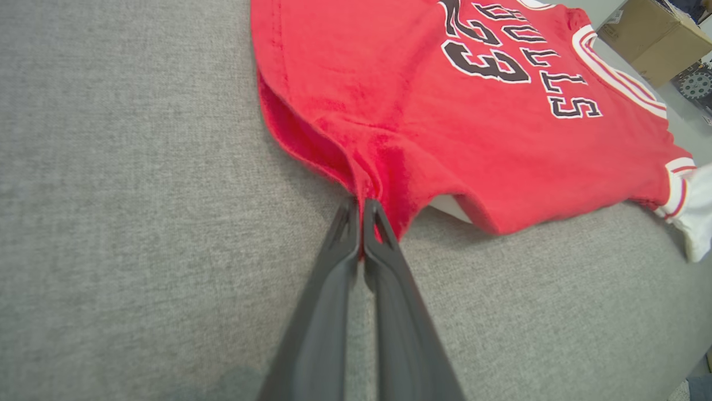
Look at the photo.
Question: What's the spatial distance between the cardboard box near column 653, row 37 and the spot at pixel column 392, row 154?
a) 117.7cm
b) 67.1cm
Answer: a) 117.7cm

Question: If I drew a straight line from the spot at pixel column 580, row 325 to the spot at pixel column 320, row 82, how long would it be?
a) 17.6cm
b) 31.7cm
Answer: a) 17.6cm

Question: Find the depth of the cardboard box near column 653, row 37.
a) 42.9cm
b) 77.3cm
Answer: b) 77.3cm

